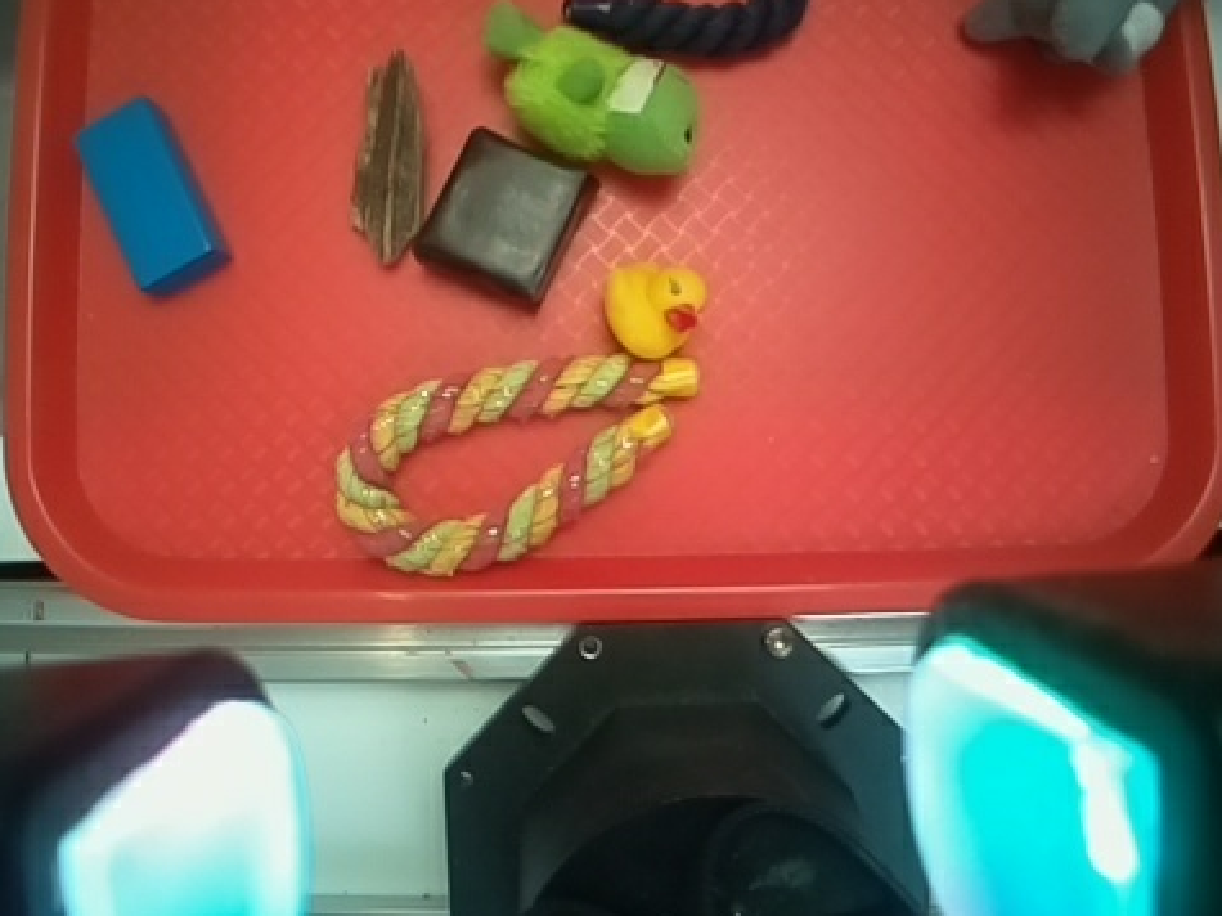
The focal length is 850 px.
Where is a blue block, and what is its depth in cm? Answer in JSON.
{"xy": [155, 196], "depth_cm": 26.9}
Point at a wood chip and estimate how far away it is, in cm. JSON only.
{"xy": [389, 158], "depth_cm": 27.8}
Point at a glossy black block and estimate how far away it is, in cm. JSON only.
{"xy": [508, 217], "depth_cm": 26.4}
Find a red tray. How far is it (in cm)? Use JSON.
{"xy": [937, 346], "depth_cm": 28.1}
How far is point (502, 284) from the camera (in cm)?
26.5
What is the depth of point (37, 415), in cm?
26.2
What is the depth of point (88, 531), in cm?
26.9
